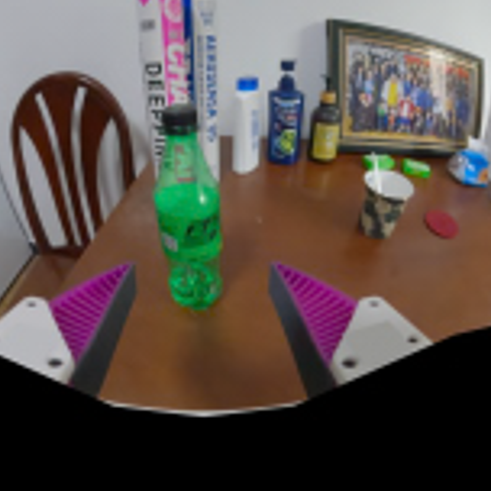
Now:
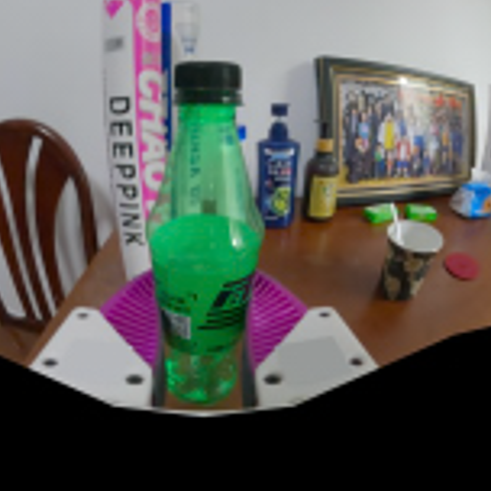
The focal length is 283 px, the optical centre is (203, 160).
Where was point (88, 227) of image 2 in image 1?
[127, 160]
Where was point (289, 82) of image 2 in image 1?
[302, 39]
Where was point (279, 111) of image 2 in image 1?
[287, 66]
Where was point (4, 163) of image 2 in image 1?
[52, 111]
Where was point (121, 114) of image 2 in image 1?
[154, 75]
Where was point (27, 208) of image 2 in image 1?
[73, 147]
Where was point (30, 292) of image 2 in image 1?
[73, 222]
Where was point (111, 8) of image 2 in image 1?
out of view
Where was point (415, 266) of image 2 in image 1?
[384, 208]
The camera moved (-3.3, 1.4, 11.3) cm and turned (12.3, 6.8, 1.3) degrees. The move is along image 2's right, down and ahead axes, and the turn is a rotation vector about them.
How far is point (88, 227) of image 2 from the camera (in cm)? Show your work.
Match in image 1: (127, 160)
Lens distortion: too large to triangulate
Depth ~ 58.9 cm
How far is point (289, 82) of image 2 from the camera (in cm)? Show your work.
Match in image 1: (302, 39)
Lens distortion: too large to triangulate
Depth ~ 64.9 cm
